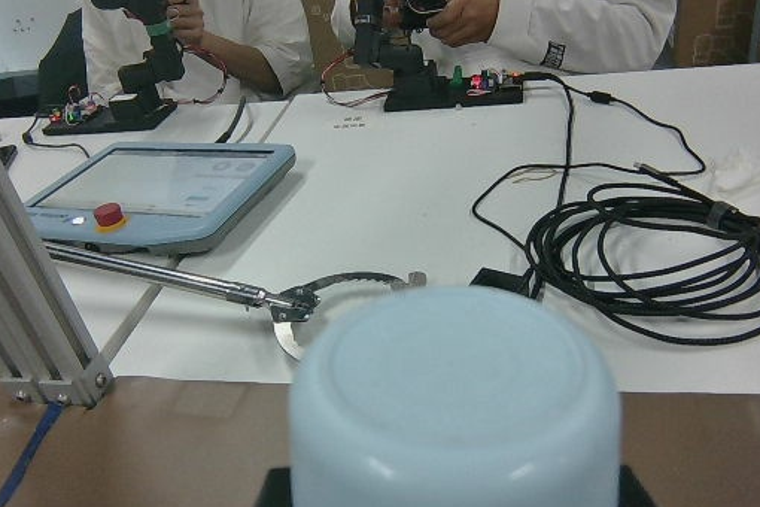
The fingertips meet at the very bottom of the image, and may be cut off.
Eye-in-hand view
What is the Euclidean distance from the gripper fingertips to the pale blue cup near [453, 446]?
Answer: 6.4 cm
